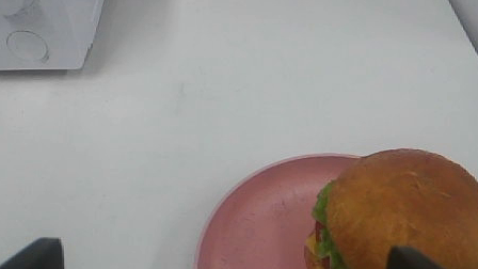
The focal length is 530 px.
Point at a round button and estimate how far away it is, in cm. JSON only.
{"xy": [27, 45], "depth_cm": 49.7}
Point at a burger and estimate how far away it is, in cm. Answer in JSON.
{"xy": [411, 198], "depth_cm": 29.3}
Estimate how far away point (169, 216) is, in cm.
41.8
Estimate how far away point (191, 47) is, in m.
0.562
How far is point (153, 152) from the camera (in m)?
0.464
